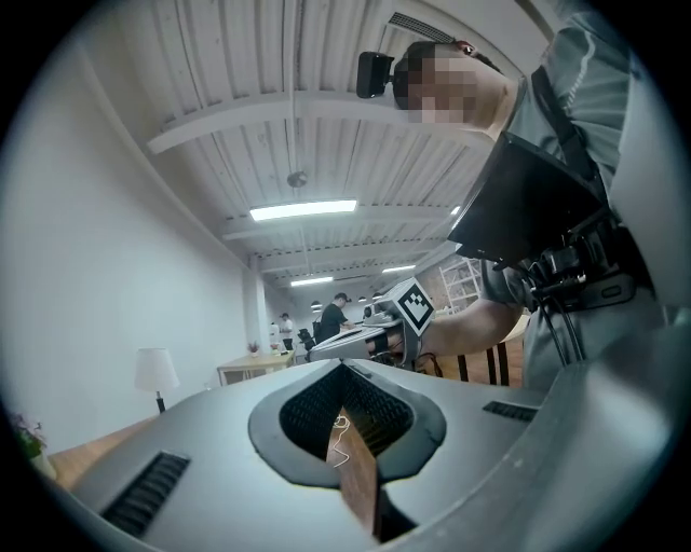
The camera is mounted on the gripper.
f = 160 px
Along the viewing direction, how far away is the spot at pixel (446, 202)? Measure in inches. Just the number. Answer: 113.7
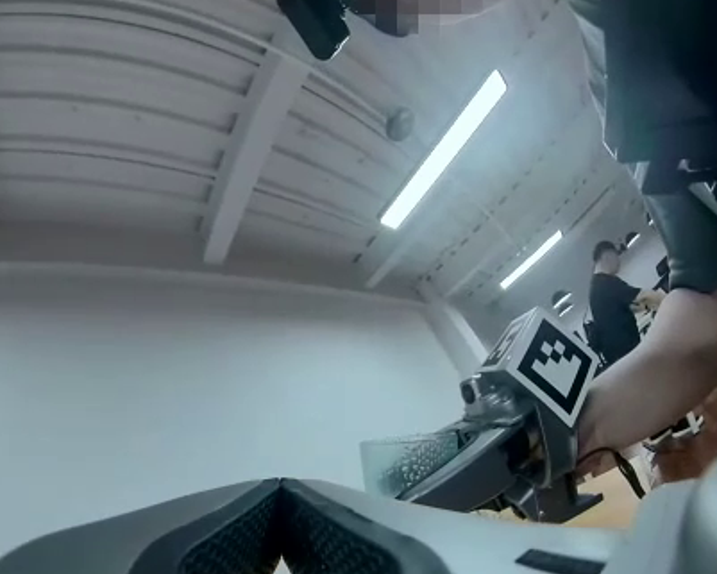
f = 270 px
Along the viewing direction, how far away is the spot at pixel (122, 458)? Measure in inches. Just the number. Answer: 27.7
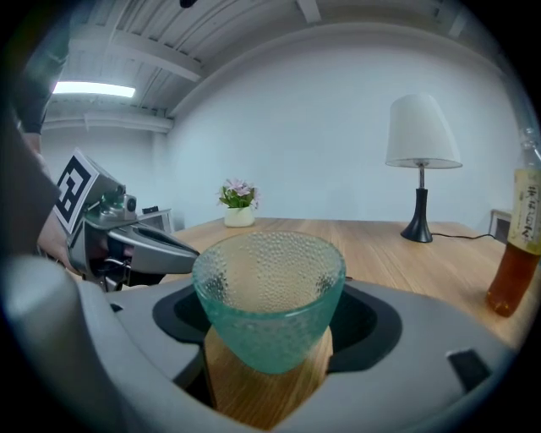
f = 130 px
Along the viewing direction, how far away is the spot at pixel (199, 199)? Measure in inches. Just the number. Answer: 68.9
